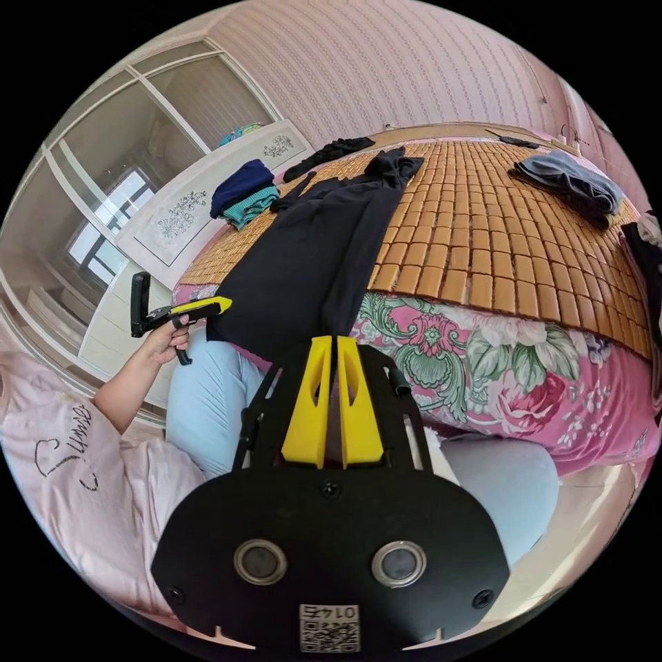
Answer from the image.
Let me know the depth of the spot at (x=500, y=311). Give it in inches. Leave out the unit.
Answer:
4.6
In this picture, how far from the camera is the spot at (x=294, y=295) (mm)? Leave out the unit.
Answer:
240
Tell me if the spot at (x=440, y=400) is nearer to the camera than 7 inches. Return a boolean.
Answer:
true
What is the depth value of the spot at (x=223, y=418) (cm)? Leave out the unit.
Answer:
34.7
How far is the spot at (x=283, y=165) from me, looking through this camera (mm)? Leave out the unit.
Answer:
1160
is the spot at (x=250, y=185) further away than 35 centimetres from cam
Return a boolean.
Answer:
true
